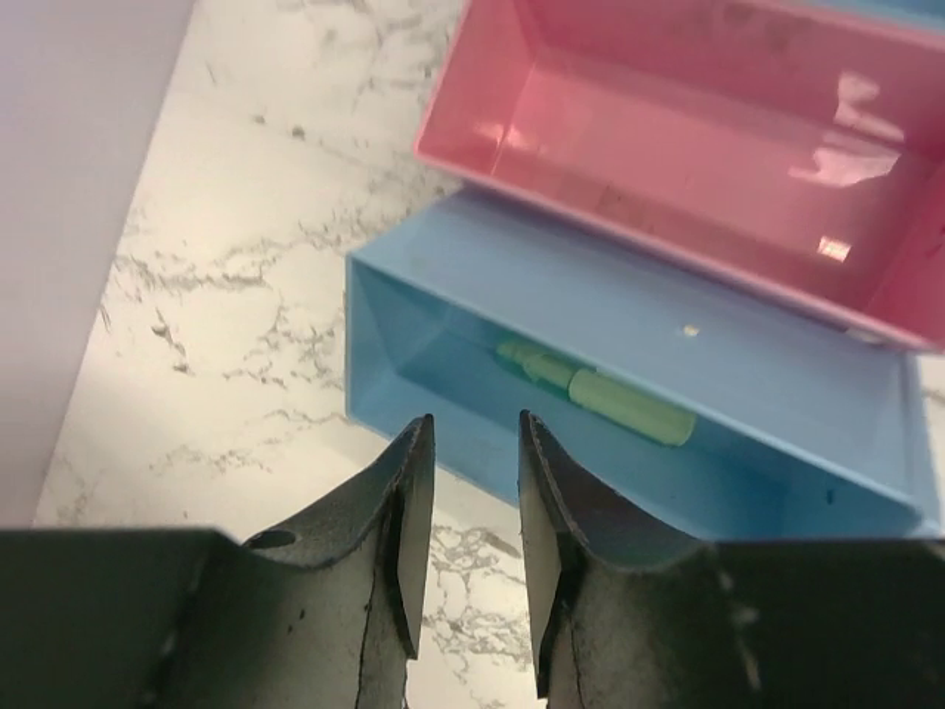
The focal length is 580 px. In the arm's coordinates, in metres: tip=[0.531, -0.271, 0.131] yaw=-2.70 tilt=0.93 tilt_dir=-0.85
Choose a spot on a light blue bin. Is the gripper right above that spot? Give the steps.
Light blue bin: pixel (808, 443)
Where the gripper would land: (558, 400)
Error right in the image ≈ 0.080 m
Error up in the image ≈ -0.004 m
Image right, in the arm's axes = (cos(yaw), sin(yaw)) = (cos(-2.70), sin(-2.70)) = (-0.904, -0.427)
Image up, in the arm's axes = (-sin(yaw), cos(yaw)) = (0.427, -0.904)
Move = error right * image right + error up * image up = 0.080 * (-0.904, -0.427) + (-0.004) * (0.427, -0.904) = (-0.074, -0.031) m
Target = tip + move = (0.531, -0.271) + (-0.074, -0.031) = (0.457, -0.302) m
Distance to move = sqrt((-0.074)^2 + (-0.031)^2) = 0.080 m
Lined up (within 0.02 m)? 0.080 >= 0.02, so no
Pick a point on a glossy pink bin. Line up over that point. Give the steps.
Glossy pink bin: pixel (756, 141)
Where the gripper would land: (558, 400)
Error right in the image ≈ 0.077 m
Error up in the image ≈ 0.101 m
Image right, in the arm's axes = (cos(yaw), sin(yaw)) = (cos(-2.70), sin(-2.70)) = (-0.904, -0.427)
Image up, in the arm's axes = (-sin(yaw), cos(yaw)) = (0.427, -0.904)
Move = error right * image right + error up * image up = 0.077 * (-0.904, -0.427) + 0.101 * (0.427, -0.904) = (-0.026, -0.124) m
Target = tip + move = (0.531, -0.271) + (-0.026, -0.124) = (0.505, -0.395) m
Distance to move = sqrt((-0.026)^2 + (-0.124)^2) = 0.127 m
Already lined up (within 0.02 m)? 0.127 >= 0.02, so no
